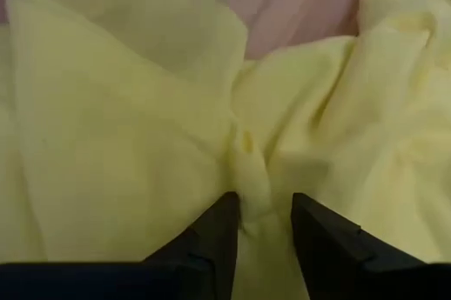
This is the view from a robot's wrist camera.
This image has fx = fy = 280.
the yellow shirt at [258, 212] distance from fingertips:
0.2 inches
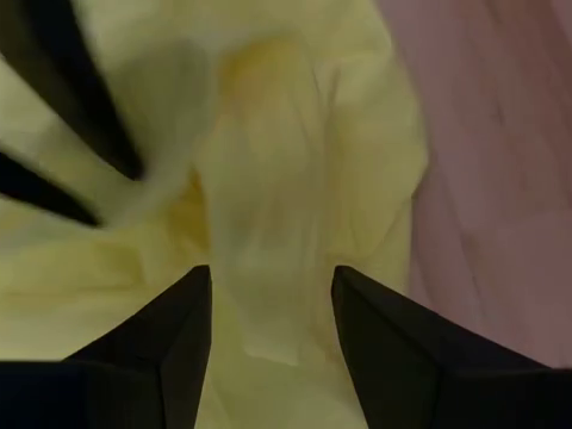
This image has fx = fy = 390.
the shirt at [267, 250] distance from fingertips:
2.0 inches
